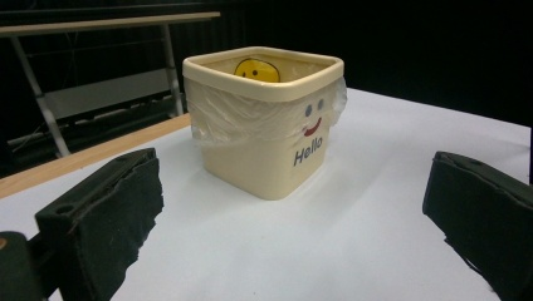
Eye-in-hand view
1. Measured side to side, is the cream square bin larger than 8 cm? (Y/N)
Y
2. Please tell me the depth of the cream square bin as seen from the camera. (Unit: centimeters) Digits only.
28.4
